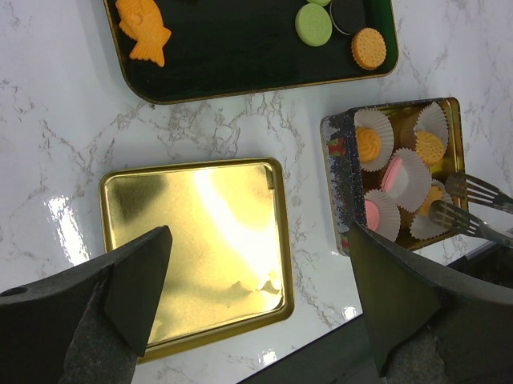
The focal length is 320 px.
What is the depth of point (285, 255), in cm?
34.2
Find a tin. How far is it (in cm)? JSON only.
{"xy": [337, 160], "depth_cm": 34.4}
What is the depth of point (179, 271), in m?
0.301
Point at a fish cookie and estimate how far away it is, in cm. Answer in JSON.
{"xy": [145, 33], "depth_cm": 26.6}
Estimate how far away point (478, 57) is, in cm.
47.7
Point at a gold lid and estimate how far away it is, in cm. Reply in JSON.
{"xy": [193, 249], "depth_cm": 30.6}
